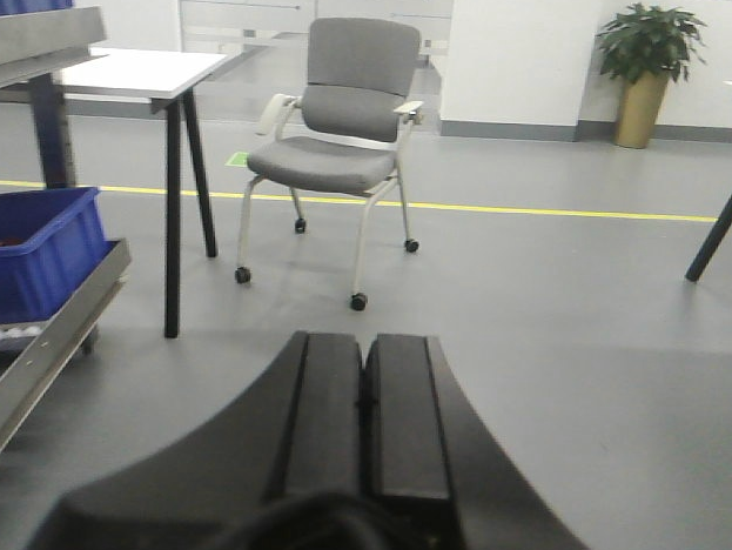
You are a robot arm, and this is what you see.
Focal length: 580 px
[request] How far off is point (561, 467) from whoever took this picture?
[reply] 138 centimeters or so.
[request] Report the depth value at point (380, 394).
[reply] Close to 10 centimeters.
[request] Distance of point (168, 456) from the lens?
[reply] Estimated at 8 centimeters.
[request] what is distance of point (100, 387) to the camera
[reply] 150 centimeters from the camera.
[request] Which is the closer of the two, point (492, 247) or point (272, 342)?
[reply] Point (272, 342) is closer to the camera.
[request] What's the depth to point (583, 344)?
[reply] Its depth is about 184 centimeters.
[request] How far is point (380, 394) located from point (492, 247)?
[reply] That's roughly 242 centimeters.
